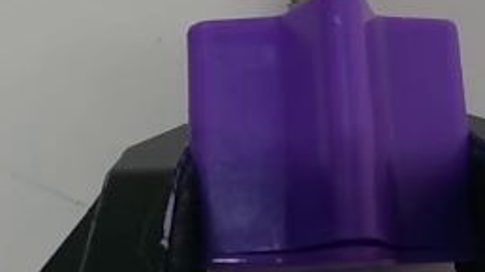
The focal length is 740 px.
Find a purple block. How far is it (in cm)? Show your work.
Position in the image: (329, 120)
Edges: (190, 128), (466, 122)
Size in the image = √((466 − 190)² + (128 − 122)²) = 276 px
Real size ≈ 3.1 cm
Distance from the camera = focal length × real size / size in the image = 740 × 3.1 / 276 = 8.3 cm
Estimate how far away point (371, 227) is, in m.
0.076
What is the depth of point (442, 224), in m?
0.079
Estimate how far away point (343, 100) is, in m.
0.079
